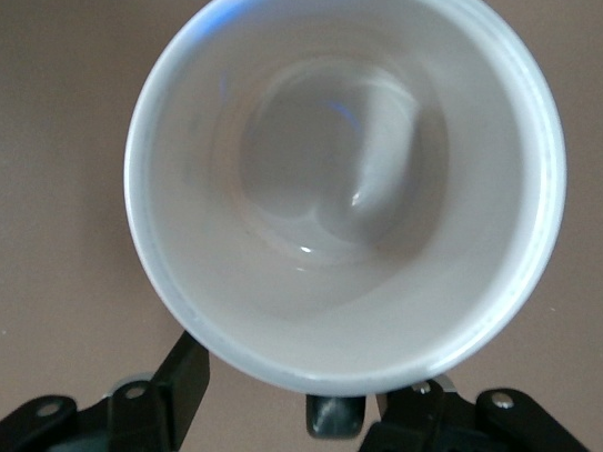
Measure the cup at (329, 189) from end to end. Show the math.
Actual size ≈ 9.4 cm
Endpoints: (189, 330), (501, 19)
Size in pixels = sqrt((501 - 189)^2 + (330 - 19)^2) = 441 px
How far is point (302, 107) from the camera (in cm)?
17.5
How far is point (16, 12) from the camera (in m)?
0.170
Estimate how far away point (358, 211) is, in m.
0.180
